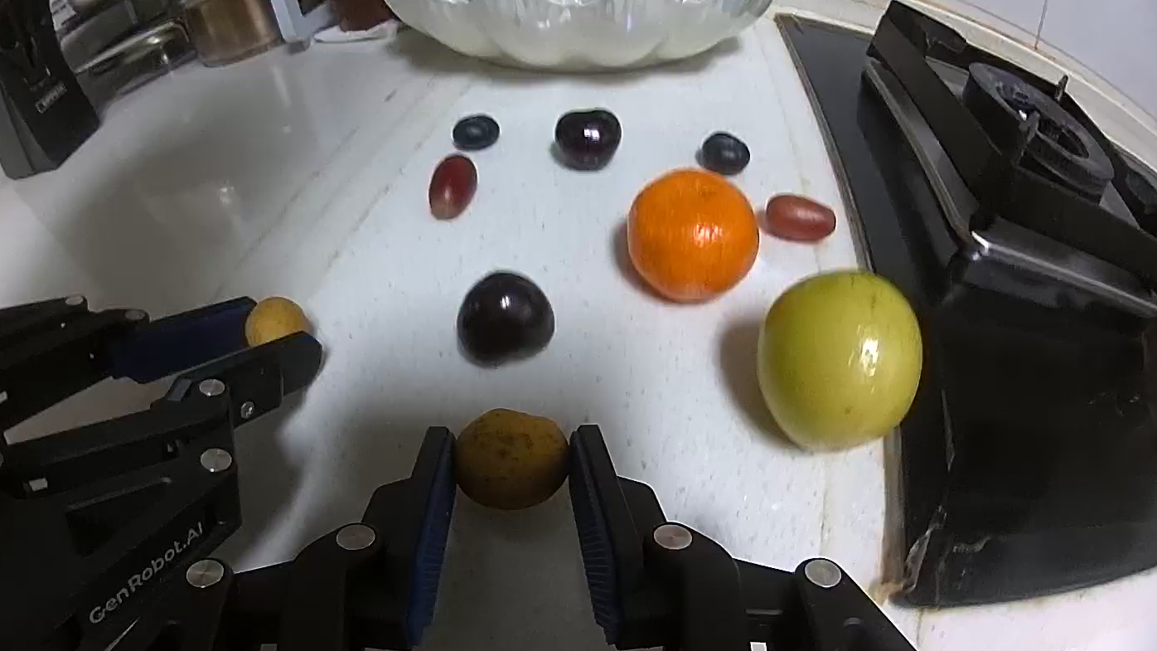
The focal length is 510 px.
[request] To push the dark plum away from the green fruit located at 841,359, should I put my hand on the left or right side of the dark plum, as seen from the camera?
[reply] Right.
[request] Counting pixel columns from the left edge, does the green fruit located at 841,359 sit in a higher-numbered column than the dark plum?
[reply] Yes.
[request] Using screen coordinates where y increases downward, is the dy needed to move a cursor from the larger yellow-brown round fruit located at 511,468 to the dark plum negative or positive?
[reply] Negative.
